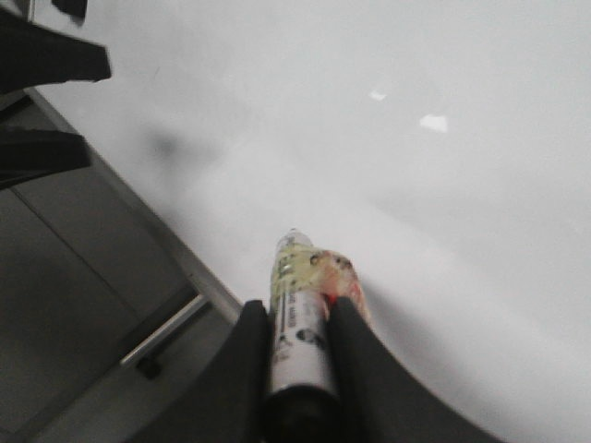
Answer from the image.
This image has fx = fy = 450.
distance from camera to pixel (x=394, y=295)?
It's 25.4 cm away.

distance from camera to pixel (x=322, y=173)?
It's 29.3 cm away.

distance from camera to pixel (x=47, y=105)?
It's 66.3 cm away.

